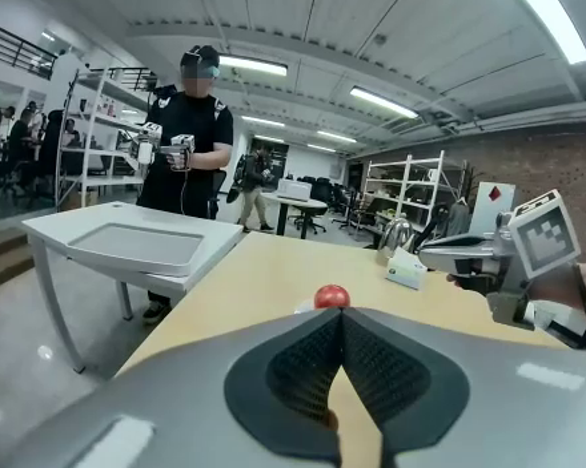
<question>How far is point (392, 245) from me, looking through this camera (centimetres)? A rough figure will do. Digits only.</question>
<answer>76</answer>
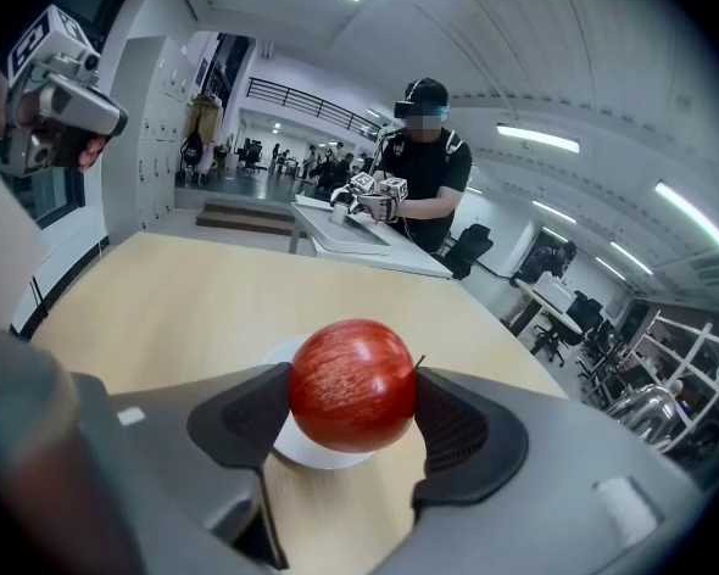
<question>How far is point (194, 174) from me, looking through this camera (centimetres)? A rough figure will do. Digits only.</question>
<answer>195</answer>
